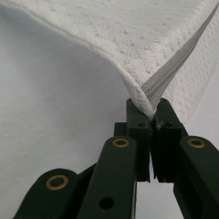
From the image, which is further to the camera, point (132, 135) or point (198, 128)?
point (198, 128)

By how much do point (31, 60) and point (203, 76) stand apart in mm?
149

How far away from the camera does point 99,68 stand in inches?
5.41

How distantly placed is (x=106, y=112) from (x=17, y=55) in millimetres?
62

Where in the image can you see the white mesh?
(124, 31)

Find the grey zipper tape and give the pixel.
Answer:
(170, 76)

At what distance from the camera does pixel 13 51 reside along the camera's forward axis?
0.117 m

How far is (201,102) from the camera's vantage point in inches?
6.82

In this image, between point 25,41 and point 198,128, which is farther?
point 198,128

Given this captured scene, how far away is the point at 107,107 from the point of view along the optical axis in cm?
13.2

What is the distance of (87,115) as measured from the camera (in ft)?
0.410

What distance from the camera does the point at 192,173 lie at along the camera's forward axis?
0.060m

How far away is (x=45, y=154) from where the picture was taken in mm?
109

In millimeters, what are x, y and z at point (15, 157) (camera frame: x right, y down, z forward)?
(-47, 24, 103)

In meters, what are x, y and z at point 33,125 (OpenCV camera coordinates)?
(-0.041, 0.009, 0.111)

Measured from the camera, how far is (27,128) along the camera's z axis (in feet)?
0.358

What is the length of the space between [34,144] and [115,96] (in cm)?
5.9

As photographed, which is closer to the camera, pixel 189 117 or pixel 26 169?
pixel 26 169

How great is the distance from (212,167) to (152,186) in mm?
80
